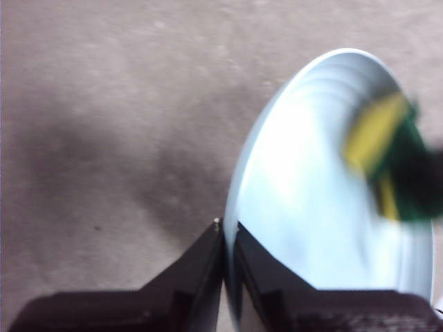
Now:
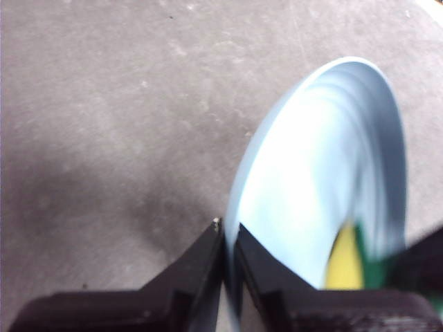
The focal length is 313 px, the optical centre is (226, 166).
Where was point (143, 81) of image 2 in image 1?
[159, 22]
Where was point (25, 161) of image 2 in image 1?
[37, 102]
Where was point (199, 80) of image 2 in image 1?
[216, 23]
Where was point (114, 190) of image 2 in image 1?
[128, 135]
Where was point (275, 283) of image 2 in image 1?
on the gripper
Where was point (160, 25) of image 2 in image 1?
out of view
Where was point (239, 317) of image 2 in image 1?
on the gripper
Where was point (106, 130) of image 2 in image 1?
[119, 73]
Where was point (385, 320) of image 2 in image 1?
on the gripper
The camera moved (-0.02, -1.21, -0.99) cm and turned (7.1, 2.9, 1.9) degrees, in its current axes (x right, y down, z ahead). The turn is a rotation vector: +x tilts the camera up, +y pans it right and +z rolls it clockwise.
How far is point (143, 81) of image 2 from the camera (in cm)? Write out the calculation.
Match in image 1: (159, 22)
Lens distortion: small
Corrected for the turn = (159, 22) rotated by (-7.1, -2.9, -1.9) degrees = (142, 68)
Parallax in y = 68 - 81 = -13 px
Pixels from centre = 68 - 166 = -98 px
Depth = (focal length · move down - pixels from centre · move ahead) / parallax = (313 · (-1.21) - (-98) · (-0.99)) / (-13) = (-378.73 - 97.02) / (-13) = -475.75 / (-13) = 36.6 cm
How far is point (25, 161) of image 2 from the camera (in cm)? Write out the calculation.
Match in image 1: (37, 102)
Lens distortion: small
Corrected for the turn = (37, 102) rotated by (-7.1, -2.9, -1.9) degrees = (17, 147)
Parallax in y = 147 - 161 = -14 px
Pixels from centre = 147 - 166 = -19 px
Depth = (focal length · move down - pixels from centre · move ahead) / parallax = (313 · (-1.21) - (-19) · (-0.99)) / (-14) = (-378.73 - 18.81) / (-14) = -397.54 / (-14) = 28.4 cm
